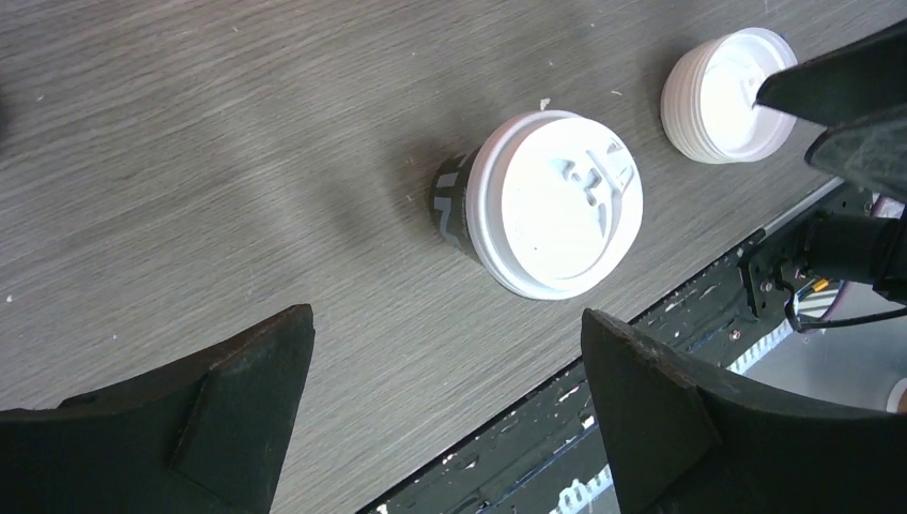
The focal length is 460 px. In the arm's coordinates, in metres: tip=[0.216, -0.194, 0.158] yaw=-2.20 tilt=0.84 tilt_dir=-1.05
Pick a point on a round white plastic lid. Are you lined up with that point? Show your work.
Round white plastic lid: at (571, 193)
Spot straight below the gripper: (349, 260)
Error right in the picture ≈ 0.080 m
Error up in the picture ≈ 0.040 m
Picture right, in the arm's axes = (cos(yaw), sin(yaw)) = (cos(-2.20), sin(-2.20)) = (-0.589, -0.808)
Picture up, in the arm's axes = (-sin(yaw), cos(yaw)) = (0.808, -0.589)
Move = error right · picture right + error up · picture up = 0.080 · (-0.589, -0.808) + 0.040 · (0.808, -0.589) = (-0.015, -0.088) m
Goal = tip + move = (0.216, -0.194) + (-0.015, -0.088) = (0.201, -0.282) m
Length of the move = √((-0.015)² + (-0.088)²) = 0.089 m
Lined up (within 0.02 m)? 0.089 ≥ 0.02, so no
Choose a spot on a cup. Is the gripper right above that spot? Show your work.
Cup: at (537, 197)
Spot straight below the gripper: (349, 260)
Error right in the picture ≈ 0.060 m
Error up in the picture ≈ 0.038 m
Picture right, in the arm's axes = (cos(yaw), sin(yaw)) = (cos(-2.20), sin(-2.20)) = (-0.589, -0.808)
Picture up, in the arm's axes = (-sin(yaw), cos(yaw)) = (0.808, -0.589)
Move = error right · picture right + error up · picture up = 0.060 · (-0.589, -0.808) + 0.038 · (0.808, -0.589) = (-0.005, -0.071) m
Goal = tip + move = (0.216, -0.194) + (-0.005, -0.071) = (0.211, -0.265) m
Length of the move = √((-0.005)² + (-0.071)²) = 0.071 m
Lined up (within 0.02 m)? 0.071 ≥ 0.02, so no
